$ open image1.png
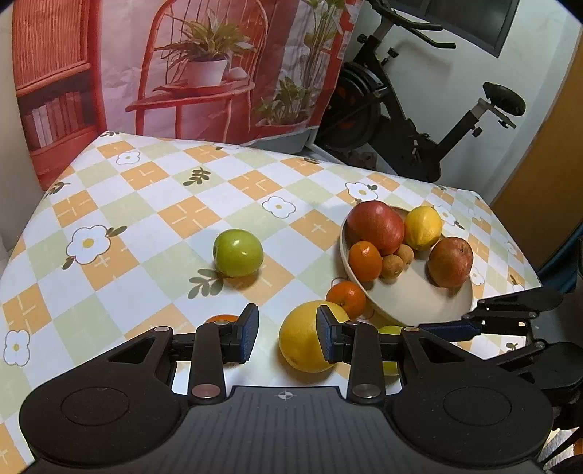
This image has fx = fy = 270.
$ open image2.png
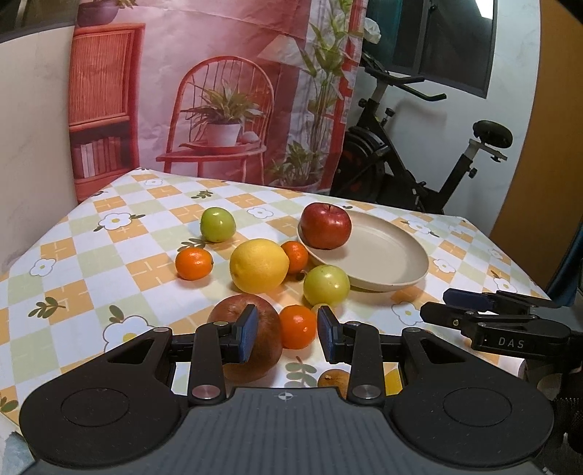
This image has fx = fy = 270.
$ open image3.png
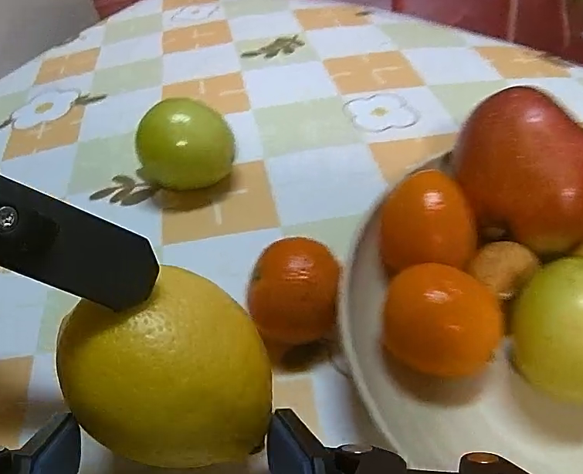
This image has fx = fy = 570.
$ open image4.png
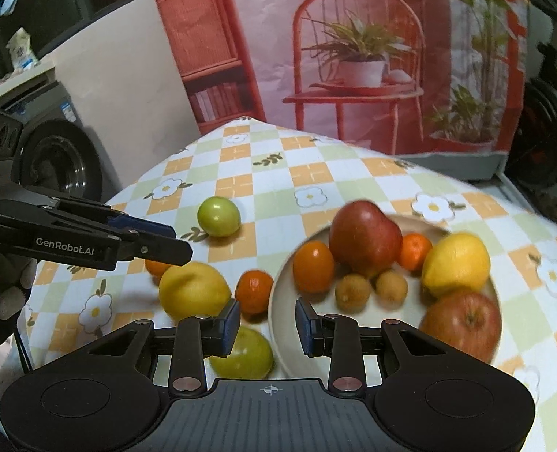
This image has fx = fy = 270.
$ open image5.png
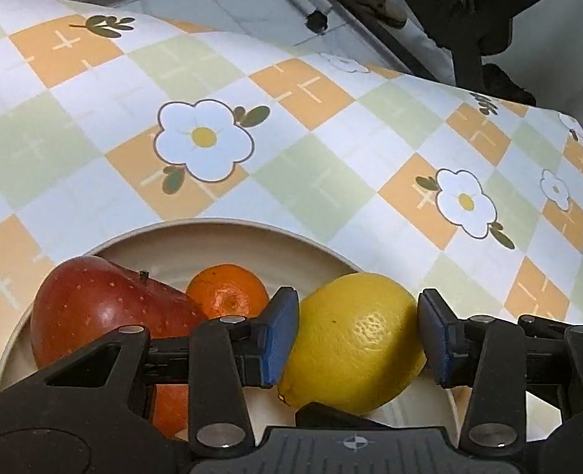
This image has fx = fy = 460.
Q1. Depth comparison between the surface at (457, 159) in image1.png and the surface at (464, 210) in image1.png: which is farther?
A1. The more distant is the surface at (457, 159) in image1.png.

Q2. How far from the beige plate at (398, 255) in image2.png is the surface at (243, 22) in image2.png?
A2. Estimated: 0.887 m.

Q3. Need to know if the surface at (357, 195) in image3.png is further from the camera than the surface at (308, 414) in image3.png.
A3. yes

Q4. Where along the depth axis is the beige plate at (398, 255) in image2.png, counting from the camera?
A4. Its depth is about 0.391 m.

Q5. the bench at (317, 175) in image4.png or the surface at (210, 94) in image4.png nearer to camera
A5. The bench at (317, 175) in image4.png is the nearer one.

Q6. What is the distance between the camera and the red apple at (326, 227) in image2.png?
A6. Roughly 0.343 m.

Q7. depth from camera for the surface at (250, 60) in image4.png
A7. About 0.659 m.

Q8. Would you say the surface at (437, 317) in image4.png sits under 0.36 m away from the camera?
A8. yes

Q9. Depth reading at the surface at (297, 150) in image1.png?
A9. About 1.311 m.

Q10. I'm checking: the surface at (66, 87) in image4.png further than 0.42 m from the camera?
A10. yes

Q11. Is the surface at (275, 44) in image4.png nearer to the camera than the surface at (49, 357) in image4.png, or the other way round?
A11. That would be the surface at (49, 357) in image4.png.

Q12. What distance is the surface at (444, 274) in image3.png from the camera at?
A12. Around 0.182 m.

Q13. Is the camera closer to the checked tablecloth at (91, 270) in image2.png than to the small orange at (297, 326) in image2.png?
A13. no

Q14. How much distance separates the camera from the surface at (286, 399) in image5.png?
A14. Estimated at 0.164 m.

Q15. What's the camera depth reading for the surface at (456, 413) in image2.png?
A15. I'd say 0.045 m.

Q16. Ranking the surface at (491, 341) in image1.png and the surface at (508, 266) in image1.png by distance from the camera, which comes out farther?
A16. The surface at (508, 266) in image1.png, it's more distant.

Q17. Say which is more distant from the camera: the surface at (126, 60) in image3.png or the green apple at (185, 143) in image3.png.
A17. It's the surface at (126, 60) in image3.png.

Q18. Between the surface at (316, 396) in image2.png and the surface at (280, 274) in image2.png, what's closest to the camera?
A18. The nearer one is the surface at (316, 396) in image2.png.

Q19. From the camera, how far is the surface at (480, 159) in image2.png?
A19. About 1.148 m.

